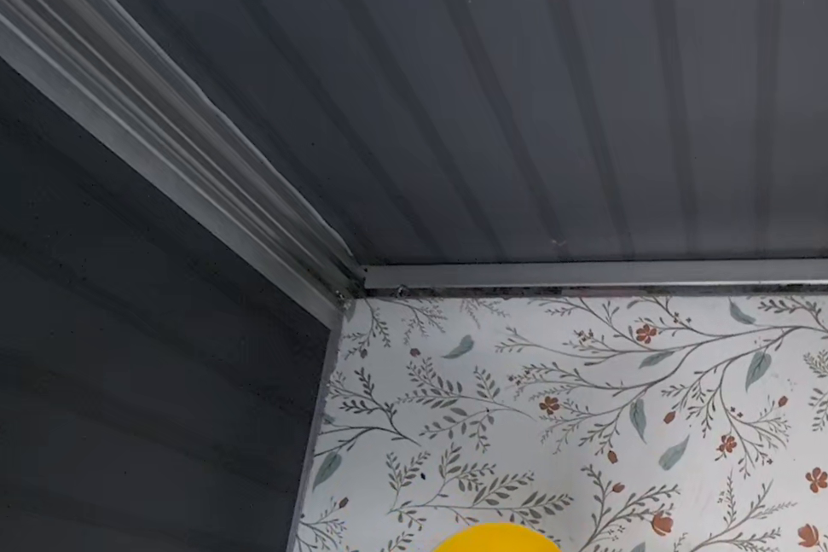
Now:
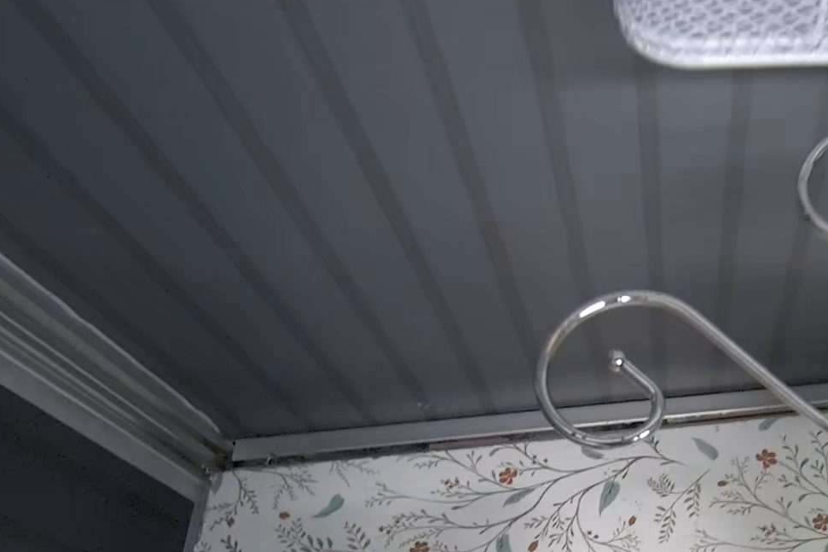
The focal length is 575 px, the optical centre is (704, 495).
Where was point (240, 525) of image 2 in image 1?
[373, 358]
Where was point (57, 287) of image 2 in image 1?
[186, 60]
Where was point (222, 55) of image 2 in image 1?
out of view
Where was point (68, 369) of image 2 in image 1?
[204, 164]
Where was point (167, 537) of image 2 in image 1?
[305, 362]
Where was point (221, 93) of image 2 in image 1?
out of view
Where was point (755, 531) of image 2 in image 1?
out of view
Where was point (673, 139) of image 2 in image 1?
out of view
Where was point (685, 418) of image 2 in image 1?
out of view
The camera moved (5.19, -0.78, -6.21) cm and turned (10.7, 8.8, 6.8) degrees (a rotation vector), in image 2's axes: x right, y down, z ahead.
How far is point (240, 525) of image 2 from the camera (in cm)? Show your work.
Match in image 1: (373, 358)
Lens distortion: small, but non-square pixels can throw off triangulation
Depth by eye ≈ 49.4 cm
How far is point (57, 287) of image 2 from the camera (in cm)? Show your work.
Match in image 1: (186, 60)
Lens distortion: small, but non-square pixels can throw off triangulation
Depth by eye ≈ 39.2 cm
